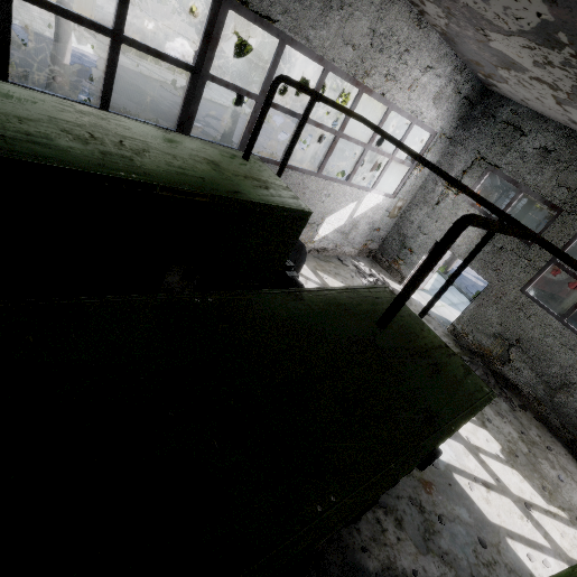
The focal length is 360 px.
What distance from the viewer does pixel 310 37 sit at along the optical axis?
7.22 metres

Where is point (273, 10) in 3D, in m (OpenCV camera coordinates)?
(-0.24, -5.02, 6.56)

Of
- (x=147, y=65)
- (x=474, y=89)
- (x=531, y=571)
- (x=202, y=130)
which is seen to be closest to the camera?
(x=531, y=571)

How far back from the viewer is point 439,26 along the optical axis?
26.7 feet

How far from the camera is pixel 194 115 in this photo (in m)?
7.16

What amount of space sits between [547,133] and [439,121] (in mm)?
3070

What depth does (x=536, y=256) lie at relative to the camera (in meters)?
10.3

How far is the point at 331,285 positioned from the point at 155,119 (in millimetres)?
11261

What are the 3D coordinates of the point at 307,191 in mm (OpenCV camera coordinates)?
(572, -2749, 10108)

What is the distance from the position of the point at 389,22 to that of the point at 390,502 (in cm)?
974

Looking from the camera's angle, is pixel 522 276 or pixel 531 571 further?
pixel 522 276

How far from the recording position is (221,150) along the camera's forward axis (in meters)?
6.54

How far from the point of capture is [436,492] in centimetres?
649

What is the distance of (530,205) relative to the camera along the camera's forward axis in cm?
2395

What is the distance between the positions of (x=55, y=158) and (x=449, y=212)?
1166 centimetres

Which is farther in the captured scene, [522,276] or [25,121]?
[522,276]

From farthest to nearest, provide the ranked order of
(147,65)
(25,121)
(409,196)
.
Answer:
1. (147,65)
2. (409,196)
3. (25,121)

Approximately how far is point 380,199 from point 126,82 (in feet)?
47.7

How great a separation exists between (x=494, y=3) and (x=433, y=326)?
905 centimetres

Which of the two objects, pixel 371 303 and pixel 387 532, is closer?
pixel 371 303

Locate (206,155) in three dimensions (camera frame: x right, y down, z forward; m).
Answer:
(-1.31, -2.18, 6.00)

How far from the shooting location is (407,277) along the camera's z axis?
13.5 meters

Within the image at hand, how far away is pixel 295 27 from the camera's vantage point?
6.94m
